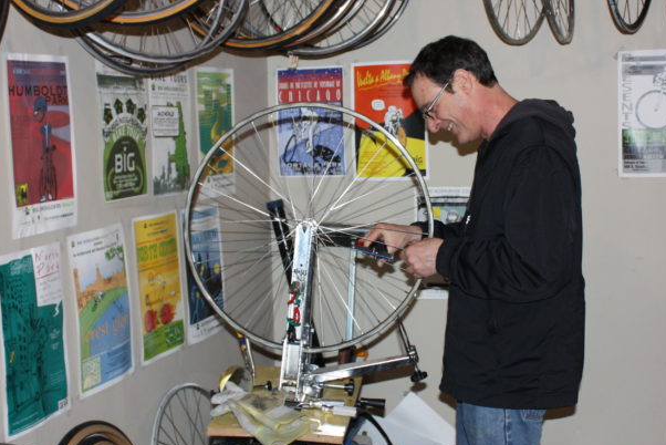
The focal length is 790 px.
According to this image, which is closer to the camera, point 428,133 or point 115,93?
point 115,93

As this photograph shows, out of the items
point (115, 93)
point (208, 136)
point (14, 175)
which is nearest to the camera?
point (14, 175)

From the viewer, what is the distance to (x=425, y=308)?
315 centimetres

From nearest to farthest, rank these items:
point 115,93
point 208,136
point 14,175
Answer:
point 14,175 < point 115,93 < point 208,136

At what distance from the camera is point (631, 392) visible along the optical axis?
2.98 metres

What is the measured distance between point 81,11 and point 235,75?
1.26 meters

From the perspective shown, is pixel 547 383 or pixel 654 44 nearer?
pixel 547 383

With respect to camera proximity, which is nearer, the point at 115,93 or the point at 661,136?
the point at 115,93

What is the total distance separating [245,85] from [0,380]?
1.56 m

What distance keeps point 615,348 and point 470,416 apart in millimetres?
1200

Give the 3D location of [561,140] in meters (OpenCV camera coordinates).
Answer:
(0.56, -0.20, 1.90)

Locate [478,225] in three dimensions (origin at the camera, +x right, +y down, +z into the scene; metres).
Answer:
(0.38, 0.01, 2.02)

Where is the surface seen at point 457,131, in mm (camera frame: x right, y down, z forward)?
(341, -249, 2139)

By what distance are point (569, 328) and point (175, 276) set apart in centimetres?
130

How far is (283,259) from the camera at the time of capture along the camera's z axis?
8.71 feet

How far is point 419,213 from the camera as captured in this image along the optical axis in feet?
10.1

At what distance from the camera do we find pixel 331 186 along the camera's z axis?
321cm

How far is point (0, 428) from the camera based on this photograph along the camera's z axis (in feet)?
6.19

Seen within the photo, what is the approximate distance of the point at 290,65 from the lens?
3.19 metres

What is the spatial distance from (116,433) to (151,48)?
1.17 m

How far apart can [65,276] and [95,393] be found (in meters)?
0.36

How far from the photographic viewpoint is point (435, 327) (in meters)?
3.15

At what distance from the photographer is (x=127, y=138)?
235 centimetres
